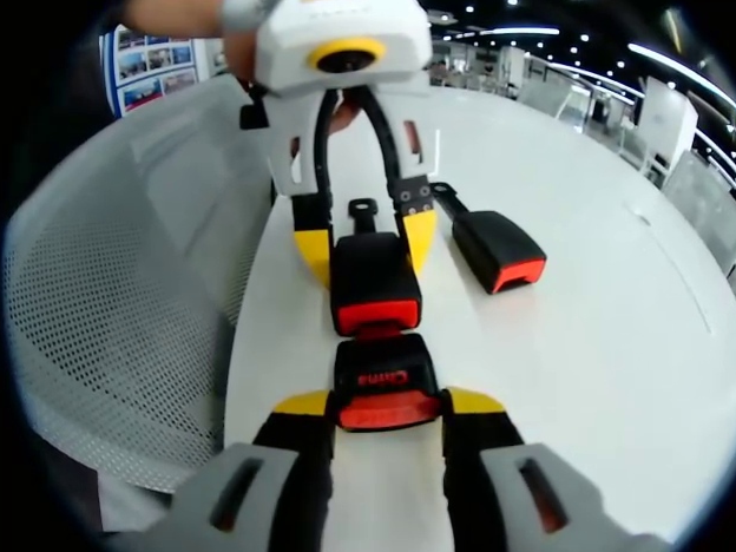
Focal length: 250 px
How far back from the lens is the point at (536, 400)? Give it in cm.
11.0
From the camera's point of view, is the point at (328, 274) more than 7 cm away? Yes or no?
yes
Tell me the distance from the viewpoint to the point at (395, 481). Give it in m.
0.093
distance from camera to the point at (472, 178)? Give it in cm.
28.3
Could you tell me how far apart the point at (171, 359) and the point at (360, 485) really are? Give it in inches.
5.5
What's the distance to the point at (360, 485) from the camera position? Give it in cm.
9.2
